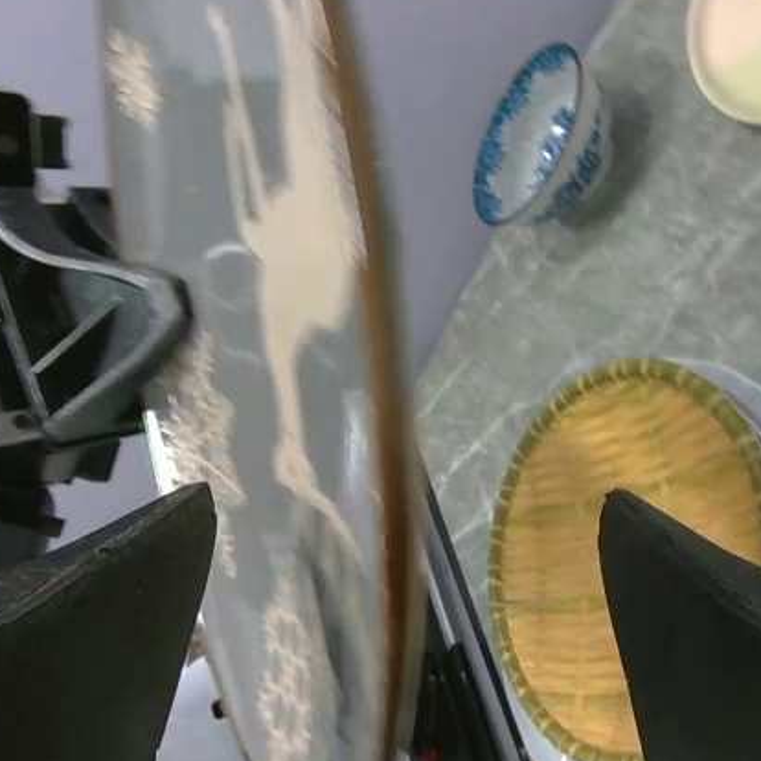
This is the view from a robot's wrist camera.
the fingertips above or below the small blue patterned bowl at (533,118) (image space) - below
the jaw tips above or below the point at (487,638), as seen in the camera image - above
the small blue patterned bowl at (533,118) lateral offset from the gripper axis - 76 mm to the right
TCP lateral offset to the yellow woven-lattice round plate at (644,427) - 102 mm to the right
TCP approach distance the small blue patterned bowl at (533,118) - 400 mm
